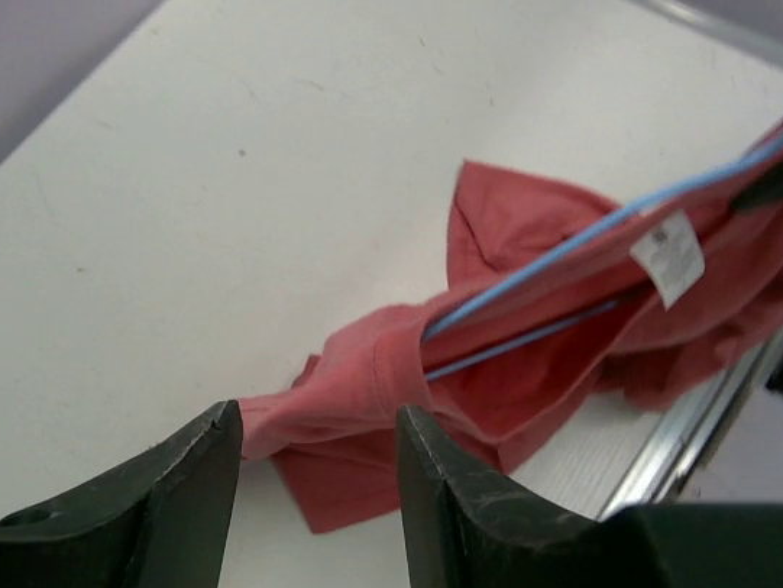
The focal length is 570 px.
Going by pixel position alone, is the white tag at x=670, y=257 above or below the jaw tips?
above
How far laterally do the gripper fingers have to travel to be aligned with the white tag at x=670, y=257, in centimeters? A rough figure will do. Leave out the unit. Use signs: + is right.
14
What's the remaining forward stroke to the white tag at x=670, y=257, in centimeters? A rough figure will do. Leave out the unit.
9
